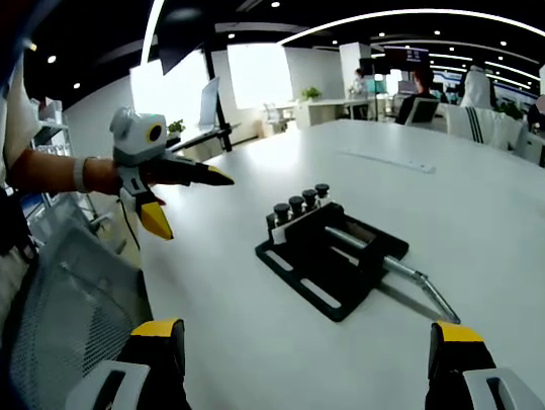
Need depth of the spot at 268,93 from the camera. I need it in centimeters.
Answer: 485.8cm
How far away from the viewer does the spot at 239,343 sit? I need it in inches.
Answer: 6.8in
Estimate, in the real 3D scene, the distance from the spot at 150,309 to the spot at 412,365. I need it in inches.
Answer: 13.0in
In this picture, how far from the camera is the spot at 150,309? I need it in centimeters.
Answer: 25.3cm
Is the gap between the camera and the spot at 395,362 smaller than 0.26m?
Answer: yep
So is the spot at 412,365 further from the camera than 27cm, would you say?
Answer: nope
